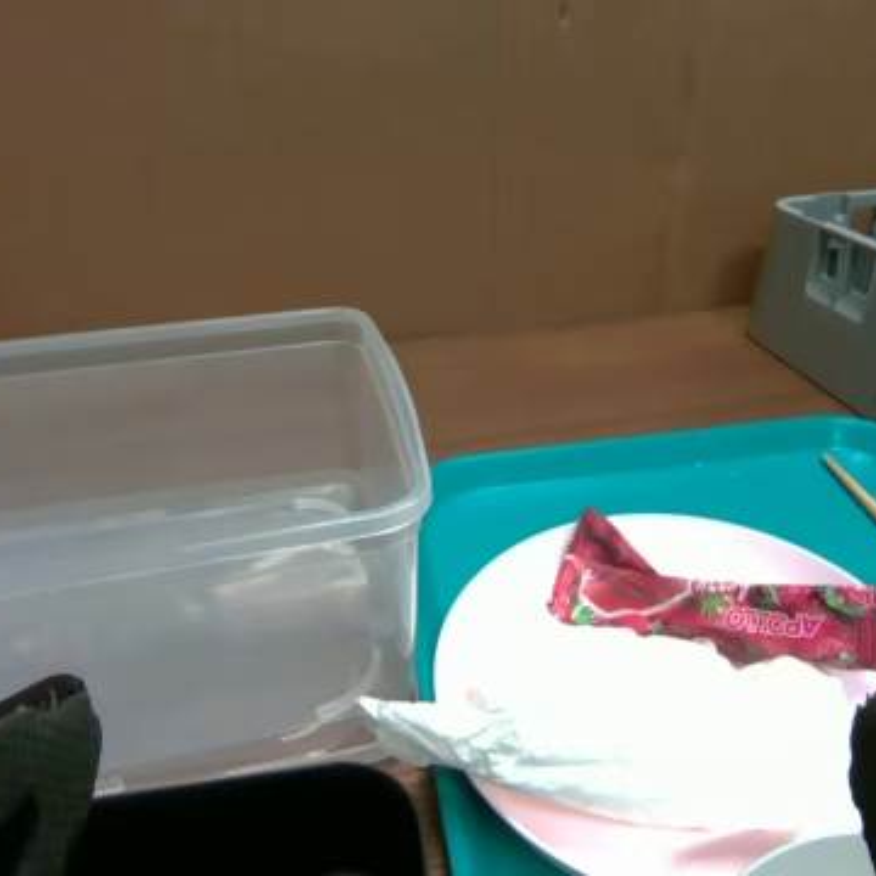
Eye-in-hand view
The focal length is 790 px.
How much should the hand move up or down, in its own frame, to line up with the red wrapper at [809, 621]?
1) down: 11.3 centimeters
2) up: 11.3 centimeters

1) down: 11.3 centimeters

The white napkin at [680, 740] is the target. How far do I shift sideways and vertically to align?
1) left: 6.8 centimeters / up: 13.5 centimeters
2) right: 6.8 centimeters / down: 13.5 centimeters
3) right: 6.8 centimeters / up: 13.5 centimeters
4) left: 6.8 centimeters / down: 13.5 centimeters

2) right: 6.8 centimeters / down: 13.5 centimeters

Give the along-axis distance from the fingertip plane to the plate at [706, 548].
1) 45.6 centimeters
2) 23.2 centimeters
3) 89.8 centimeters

2) 23.2 centimeters

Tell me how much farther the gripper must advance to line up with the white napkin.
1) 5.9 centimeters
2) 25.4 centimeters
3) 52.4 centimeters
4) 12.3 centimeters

4) 12.3 centimeters

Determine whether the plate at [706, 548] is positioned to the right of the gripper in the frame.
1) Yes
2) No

1) Yes

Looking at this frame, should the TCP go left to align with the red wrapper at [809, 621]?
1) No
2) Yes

1) No

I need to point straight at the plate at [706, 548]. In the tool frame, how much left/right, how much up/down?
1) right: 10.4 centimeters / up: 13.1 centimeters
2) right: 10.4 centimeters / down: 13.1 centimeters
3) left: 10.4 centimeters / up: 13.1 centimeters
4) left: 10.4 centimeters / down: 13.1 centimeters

2) right: 10.4 centimeters / down: 13.1 centimeters

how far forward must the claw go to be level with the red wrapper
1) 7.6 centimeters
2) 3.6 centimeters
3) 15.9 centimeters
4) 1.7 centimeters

3) 15.9 centimeters

